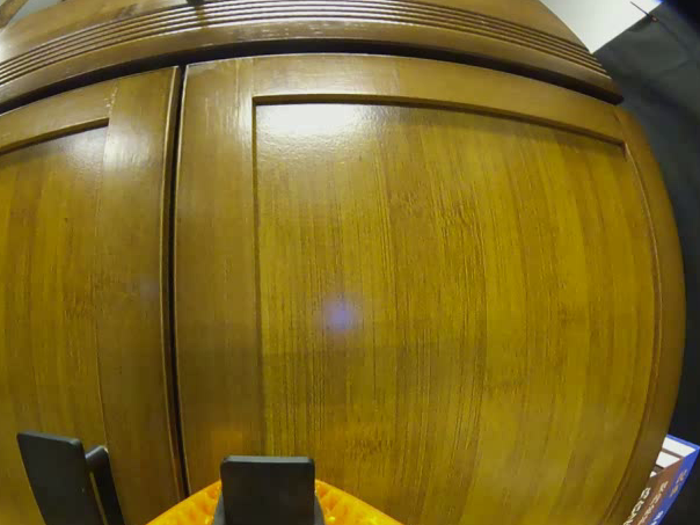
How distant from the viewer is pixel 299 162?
136 mm

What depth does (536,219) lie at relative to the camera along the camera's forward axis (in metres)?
0.145

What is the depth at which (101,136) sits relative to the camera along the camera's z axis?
0.127m

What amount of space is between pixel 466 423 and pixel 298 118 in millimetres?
151

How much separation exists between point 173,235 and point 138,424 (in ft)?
0.279

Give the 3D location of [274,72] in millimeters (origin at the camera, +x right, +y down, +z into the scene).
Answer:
(-26, -94, 140)

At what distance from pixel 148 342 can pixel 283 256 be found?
0.062m

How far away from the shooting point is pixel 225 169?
0.131 meters

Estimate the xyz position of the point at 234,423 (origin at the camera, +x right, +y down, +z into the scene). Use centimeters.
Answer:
(-4.0, 6.7, 11.8)

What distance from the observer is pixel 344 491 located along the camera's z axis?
121 mm

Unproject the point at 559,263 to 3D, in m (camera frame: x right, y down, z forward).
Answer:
(0.092, -0.003, 0.144)

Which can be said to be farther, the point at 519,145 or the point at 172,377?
the point at 519,145

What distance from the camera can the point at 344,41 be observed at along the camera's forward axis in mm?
150

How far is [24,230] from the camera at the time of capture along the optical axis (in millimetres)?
118

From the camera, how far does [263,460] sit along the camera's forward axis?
9.5 centimetres

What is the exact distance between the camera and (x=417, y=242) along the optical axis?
0.450ft

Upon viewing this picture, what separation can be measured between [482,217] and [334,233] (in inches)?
2.38

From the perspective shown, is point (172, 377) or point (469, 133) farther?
point (469, 133)

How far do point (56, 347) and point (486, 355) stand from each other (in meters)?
0.175

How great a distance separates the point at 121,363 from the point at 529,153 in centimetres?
19.9

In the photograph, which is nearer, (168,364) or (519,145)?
(168,364)
